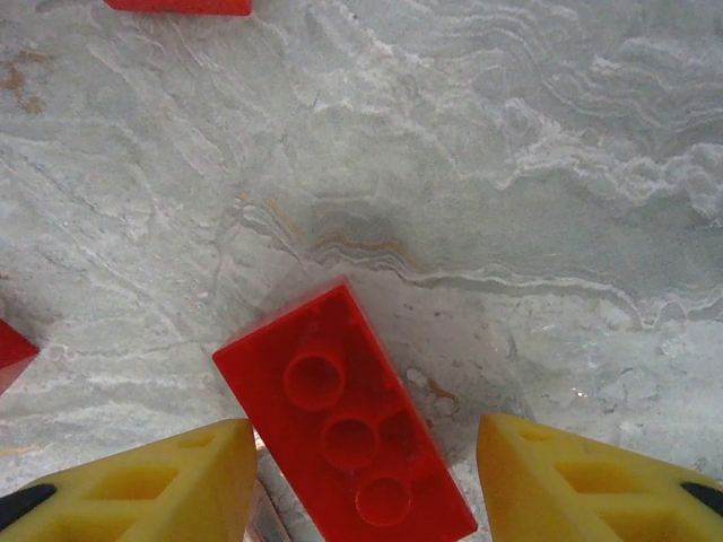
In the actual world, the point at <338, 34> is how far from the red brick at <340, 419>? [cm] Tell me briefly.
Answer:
About 8.9cm apart.
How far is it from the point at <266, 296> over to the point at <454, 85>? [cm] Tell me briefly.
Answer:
Roughly 7.0cm in a straight line.
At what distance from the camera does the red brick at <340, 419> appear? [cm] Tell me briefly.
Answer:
9.5cm.
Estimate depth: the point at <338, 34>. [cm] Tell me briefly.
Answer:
Around 10.5cm.
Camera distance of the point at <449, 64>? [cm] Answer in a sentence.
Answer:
Its depth is about 10.7cm.
